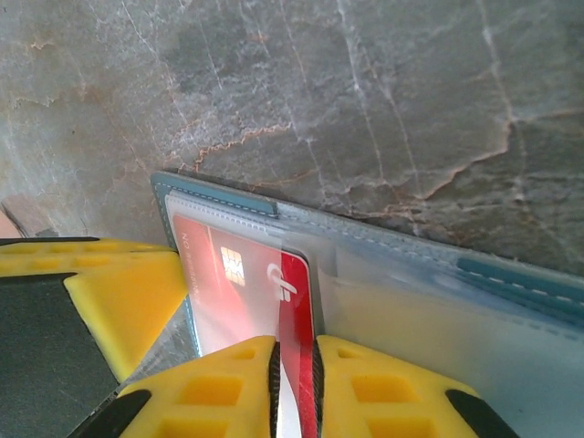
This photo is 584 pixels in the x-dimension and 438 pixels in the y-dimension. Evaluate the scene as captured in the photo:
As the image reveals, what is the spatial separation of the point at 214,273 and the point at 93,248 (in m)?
0.050

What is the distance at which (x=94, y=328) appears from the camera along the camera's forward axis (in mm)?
98

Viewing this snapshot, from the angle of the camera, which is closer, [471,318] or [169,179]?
[471,318]

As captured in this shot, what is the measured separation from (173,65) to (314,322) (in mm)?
76

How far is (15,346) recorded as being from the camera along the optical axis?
3.54 inches

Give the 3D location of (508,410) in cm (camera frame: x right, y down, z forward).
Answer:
(3.9, 3.5, 6.4)

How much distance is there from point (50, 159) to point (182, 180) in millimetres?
129

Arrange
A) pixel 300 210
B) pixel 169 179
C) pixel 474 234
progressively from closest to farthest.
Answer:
pixel 474 234, pixel 300 210, pixel 169 179

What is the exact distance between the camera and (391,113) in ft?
0.203

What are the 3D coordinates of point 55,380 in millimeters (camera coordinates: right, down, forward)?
(-65, 44, 96)

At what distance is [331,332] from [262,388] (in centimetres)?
2.7

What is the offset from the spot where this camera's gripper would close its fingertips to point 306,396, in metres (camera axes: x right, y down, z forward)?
(0.003, 0.016, 0.007)

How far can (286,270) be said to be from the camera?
90 millimetres

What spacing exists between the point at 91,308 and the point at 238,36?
3.15 inches

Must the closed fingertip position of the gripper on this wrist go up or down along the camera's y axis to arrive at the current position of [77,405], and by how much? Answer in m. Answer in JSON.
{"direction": "down", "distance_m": 0.018}

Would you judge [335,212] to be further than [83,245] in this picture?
No

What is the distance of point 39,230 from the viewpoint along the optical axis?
0.281 meters

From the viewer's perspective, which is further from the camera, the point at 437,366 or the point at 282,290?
the point at 282,290

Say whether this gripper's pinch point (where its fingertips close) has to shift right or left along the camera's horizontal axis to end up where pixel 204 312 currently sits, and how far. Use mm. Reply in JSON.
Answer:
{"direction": "left", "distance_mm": 32}

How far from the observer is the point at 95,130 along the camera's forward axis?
14.1cm

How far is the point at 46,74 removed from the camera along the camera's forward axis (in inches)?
5.85

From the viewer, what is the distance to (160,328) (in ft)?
0.384

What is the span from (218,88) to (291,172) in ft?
0.092

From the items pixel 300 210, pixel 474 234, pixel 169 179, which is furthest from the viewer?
pixel 169 179

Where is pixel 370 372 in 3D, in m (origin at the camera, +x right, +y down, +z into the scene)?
(0.015, 0.031, 0.070)

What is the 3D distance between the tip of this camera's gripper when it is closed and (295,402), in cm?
2.3

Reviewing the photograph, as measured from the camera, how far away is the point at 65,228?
0.230m
